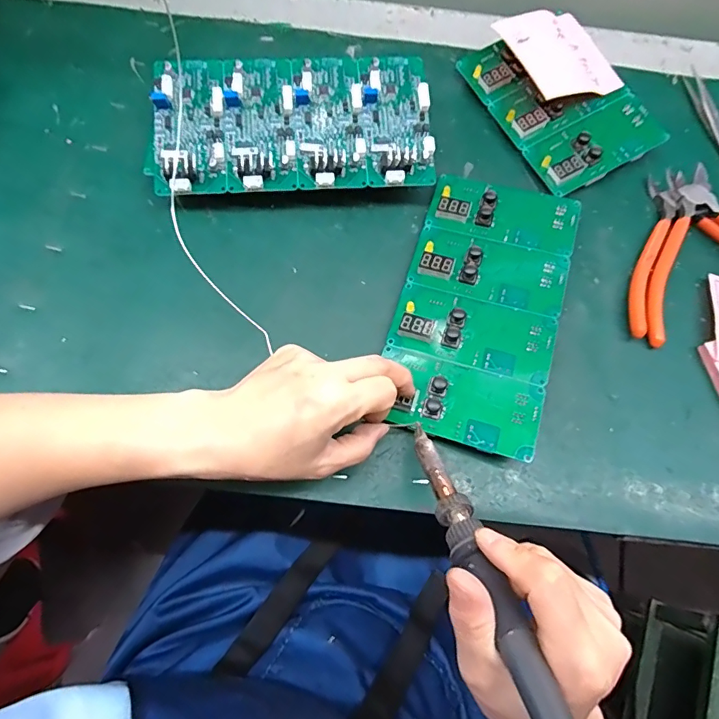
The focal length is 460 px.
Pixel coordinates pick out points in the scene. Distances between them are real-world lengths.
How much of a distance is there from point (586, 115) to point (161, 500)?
104.2 cm

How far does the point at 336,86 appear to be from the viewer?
1.126 ft

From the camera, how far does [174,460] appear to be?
234 millimetres

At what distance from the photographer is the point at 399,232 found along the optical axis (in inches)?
13.75

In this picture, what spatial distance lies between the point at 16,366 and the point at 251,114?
23.7cm

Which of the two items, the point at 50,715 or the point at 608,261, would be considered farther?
the point at 608,261

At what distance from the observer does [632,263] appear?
0.349m

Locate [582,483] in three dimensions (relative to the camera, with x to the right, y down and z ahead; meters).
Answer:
(0.142, 0.079, 0.297)

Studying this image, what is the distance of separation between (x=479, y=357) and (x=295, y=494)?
0.147 metres

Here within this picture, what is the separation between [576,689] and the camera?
0.172m

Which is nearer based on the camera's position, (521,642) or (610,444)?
(521,642)

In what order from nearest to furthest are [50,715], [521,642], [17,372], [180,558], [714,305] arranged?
[521,642], [50,715], [17,372], [714,305], [180,558]

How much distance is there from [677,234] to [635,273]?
4.7 cm

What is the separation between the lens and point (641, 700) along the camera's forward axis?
2.029 ft

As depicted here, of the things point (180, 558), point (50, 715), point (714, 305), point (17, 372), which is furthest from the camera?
point (180, 558)

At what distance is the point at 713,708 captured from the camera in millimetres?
525

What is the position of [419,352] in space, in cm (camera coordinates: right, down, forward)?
(4.0, -0.5, 30.8)

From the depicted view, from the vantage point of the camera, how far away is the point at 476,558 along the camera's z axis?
0.689ft

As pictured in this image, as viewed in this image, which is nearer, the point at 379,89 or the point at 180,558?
the point at 379,89

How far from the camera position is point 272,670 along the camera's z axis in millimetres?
340

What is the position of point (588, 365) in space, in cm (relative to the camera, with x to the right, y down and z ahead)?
(16.0, 0.4, 32.5)

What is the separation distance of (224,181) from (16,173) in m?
0.162

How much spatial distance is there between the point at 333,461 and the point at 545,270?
20.0 cm
